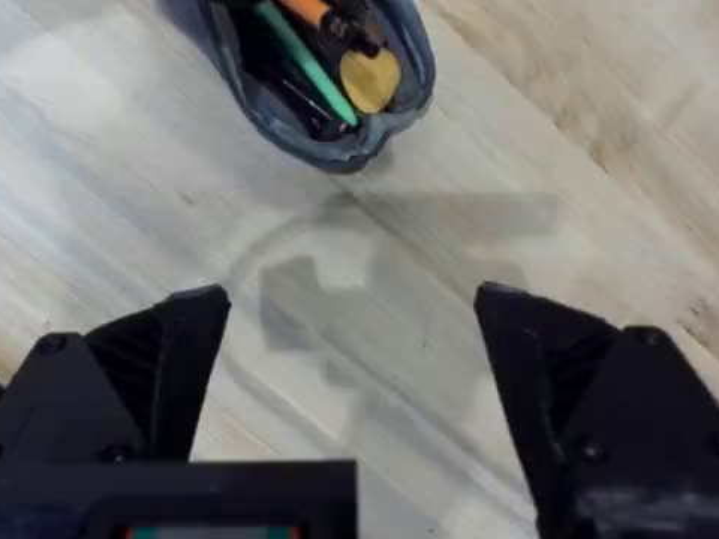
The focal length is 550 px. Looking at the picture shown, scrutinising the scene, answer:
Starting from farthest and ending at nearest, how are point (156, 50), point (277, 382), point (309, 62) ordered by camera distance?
point (277, 382) → point (156, 50) → point (309, 62)

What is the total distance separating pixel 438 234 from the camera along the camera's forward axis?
401mm

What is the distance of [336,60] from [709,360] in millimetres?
356

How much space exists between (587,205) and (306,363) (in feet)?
0.778

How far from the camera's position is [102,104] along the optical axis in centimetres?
37.6

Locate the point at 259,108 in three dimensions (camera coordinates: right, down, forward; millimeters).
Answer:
(-56, -90, 303)

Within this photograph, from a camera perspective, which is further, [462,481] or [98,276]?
[462,481]

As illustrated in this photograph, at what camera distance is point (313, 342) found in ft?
1.343

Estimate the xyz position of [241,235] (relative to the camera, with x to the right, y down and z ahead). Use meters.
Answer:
(-0.085, -0.024, 0.395)

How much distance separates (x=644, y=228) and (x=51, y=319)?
44.1 cm

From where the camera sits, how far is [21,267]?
39.1 centimetres

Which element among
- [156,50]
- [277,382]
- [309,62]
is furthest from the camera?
[277,382]

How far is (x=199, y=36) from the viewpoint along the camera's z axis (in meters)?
0.372

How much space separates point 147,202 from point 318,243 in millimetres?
125

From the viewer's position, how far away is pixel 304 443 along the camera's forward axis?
421 mm

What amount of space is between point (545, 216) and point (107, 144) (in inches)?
12.52

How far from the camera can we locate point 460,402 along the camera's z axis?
0.421 metres

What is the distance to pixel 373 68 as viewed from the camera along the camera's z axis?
351 millimetres

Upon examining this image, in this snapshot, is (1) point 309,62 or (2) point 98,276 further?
(2) point 98,276

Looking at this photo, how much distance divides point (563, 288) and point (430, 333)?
0.104 metres

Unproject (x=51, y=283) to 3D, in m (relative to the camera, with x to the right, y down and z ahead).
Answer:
(-0.224, 0.010, 0.394)

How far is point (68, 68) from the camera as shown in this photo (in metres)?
0.372
